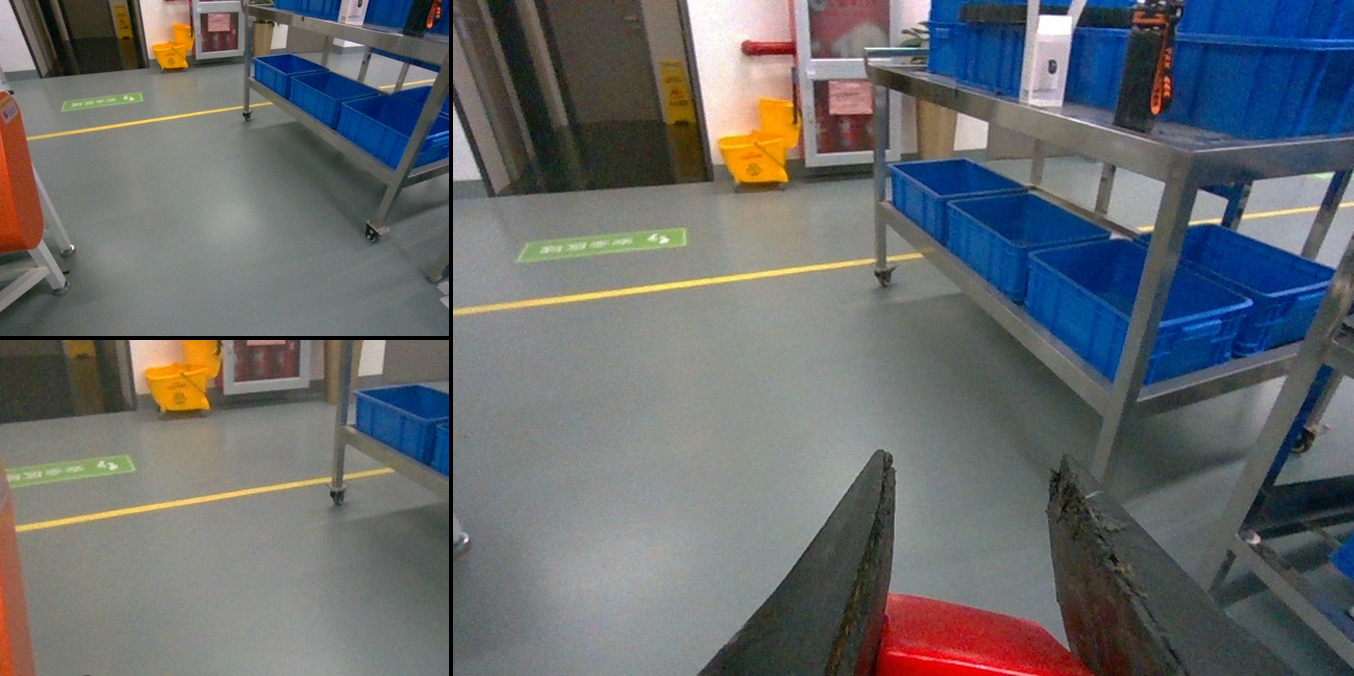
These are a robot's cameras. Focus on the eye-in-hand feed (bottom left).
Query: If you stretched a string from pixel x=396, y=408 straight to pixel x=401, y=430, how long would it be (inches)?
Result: 3.2 in
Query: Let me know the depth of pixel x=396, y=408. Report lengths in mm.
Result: 1994 mm
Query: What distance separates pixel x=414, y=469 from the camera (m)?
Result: 1.897 m
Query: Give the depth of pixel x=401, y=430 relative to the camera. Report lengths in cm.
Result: 198.5 cm
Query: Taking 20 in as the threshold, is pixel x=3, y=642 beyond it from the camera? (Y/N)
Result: Y
